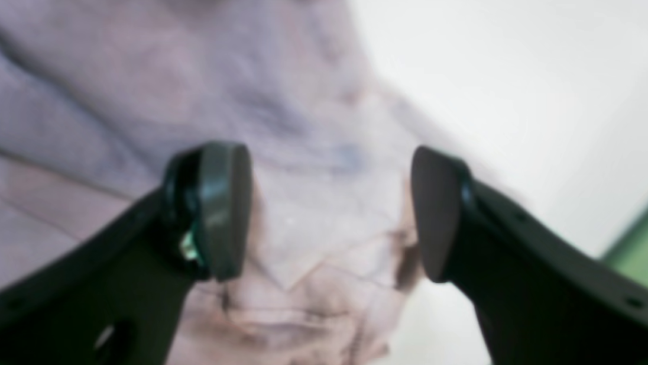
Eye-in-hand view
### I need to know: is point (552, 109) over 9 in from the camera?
no

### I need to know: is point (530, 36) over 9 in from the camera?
no

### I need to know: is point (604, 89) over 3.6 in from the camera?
yes

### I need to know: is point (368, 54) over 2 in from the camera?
yes

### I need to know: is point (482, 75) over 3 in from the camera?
yes

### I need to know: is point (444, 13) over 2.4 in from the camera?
yes

